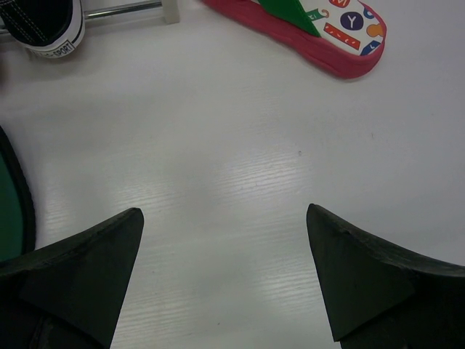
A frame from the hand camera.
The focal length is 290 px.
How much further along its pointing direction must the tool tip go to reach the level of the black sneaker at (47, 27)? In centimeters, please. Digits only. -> 18.4
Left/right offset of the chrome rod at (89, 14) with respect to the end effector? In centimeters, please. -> 15.1 left
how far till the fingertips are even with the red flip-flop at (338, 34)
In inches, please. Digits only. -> 9.2
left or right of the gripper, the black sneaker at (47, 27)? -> left
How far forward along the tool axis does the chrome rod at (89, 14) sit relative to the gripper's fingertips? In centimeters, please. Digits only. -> 25.5
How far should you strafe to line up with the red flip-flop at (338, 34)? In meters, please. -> 0.119 right
